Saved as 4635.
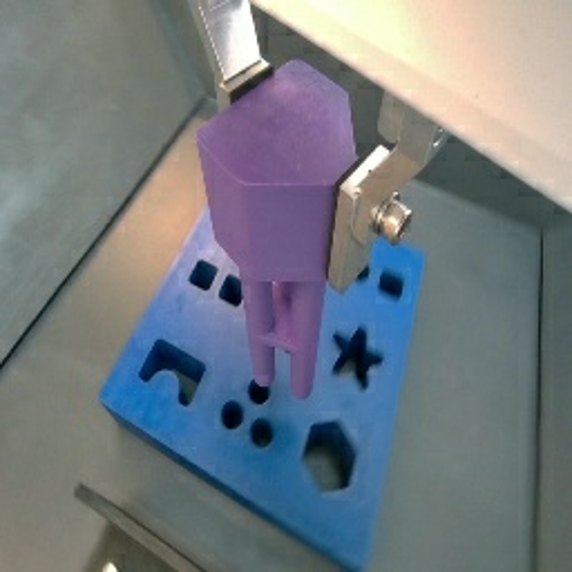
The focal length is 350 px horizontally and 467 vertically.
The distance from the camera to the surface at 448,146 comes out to 42.7 centimeters.
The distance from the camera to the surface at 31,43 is 38.5 centimeters.
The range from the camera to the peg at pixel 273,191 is 11.6 centimeters.
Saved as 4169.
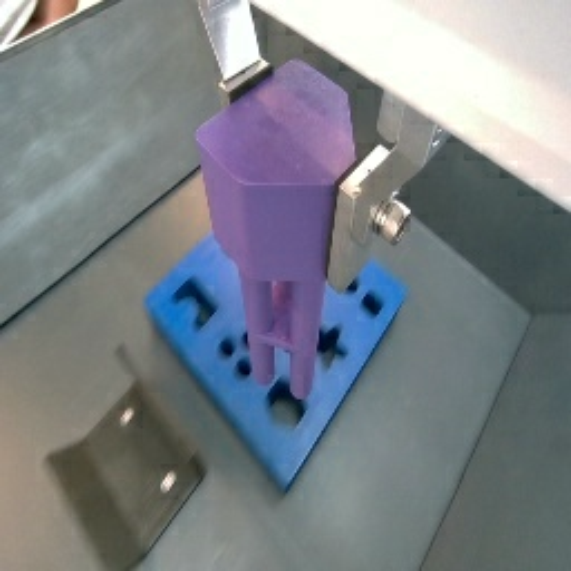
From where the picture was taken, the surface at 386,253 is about 51.2 centimeters away.
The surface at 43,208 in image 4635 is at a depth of 37.7 centimeters.
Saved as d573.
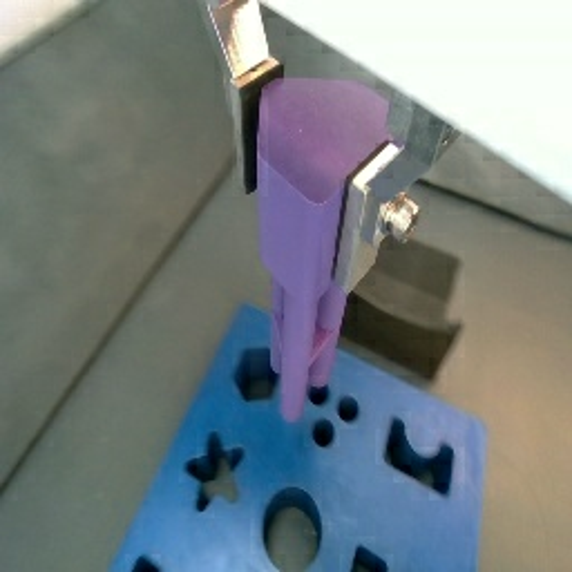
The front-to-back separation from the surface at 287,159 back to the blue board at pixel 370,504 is 11.2 centimeters.
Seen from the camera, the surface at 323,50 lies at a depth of 51.6 centimeters.
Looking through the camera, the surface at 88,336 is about 36.3 centimeters away.
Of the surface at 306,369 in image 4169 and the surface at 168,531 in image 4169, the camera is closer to the surface at 306,369 in image 4169.
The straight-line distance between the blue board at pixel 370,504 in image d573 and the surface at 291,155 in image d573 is 20.4 centimeters.
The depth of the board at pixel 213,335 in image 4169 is 39.1 centimeters.
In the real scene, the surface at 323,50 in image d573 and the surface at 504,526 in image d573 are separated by 48.8 centimeters, point to point.
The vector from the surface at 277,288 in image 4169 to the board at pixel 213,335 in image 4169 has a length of 22.0 centimeters.
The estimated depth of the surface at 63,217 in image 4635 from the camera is 38.8 centimeters.
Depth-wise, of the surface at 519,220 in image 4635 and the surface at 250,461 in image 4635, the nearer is the surface at 250,461 in image 4635.
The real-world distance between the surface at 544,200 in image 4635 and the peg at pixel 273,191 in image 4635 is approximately 43.7 centimeters.
